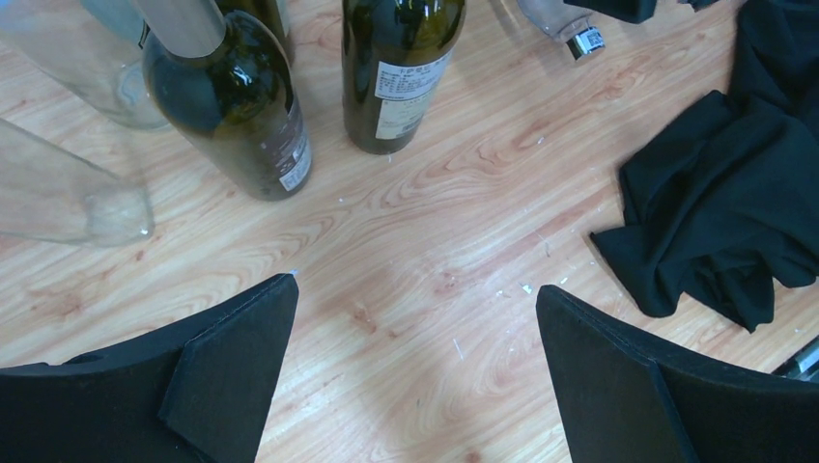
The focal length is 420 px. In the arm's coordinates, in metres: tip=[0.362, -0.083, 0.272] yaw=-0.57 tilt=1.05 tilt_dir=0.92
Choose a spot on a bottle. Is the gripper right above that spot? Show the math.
Bottle: at (399, 36)
Going straight down, the gripper lands at: (380, 300)
Offset right in the picture ≈ -0.003 m
Offset up in the picture ≈ 0.140 m
Picture right, in the arm's axes = (cos(yaw), sin(yaw)) = (cos(-0.57), sin(-0.57)) = (0.842, -0.540)
Picture up, in the arm's axes = (-sin(yaw), cos(yaw)) = (0.540, 0.842)
Move = offset right × picture right + offset up × picture up = -0.003 × (0.842, -0.540) + 0.140 × (0.540, 0.842) = (0.073, 0.120) m
Goal = tip + move = (0.362, -0.083) + (0.073, 0.120) = (0.435, 0.037) m
Distance to move = √(0.073² + 0.120²) = 0.140 m
Lined up (within 0.02 m)? 0.140 ≥ 0.02, so no
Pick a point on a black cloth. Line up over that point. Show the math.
Black cloth: at (718, 233)
Going straight down, the gripper lands at: (380, 300)
Offset right in the picture ≈ 0.319 m
Offset up in the picture ≈ 0.068 m
Picture right, in the arm's axes = (cos(yaw), sin(yaw)) = (cos(-0.57), sin(-0.57)) = (0.842, -0.540)
Picture up, in the arm's axes = (-sin(yaw), cos(yaw)) = (0.540, 0.842)
Move = offset right × picture right + offset up × picture up = 0.319 × (0.842, -0.540) + 0.068 × (0.540, 0.842) = (0.305, -0.115) m
Goal = tip + move = (0.362, -0.083) + (0.305, -0.115) = (0.667, -0.198) m
Distance to move = √(0.305² + (-0.115)²) = 0.326 m
Lined up already (within 0.02 m)? 0.326 ≥ 0.02, so no
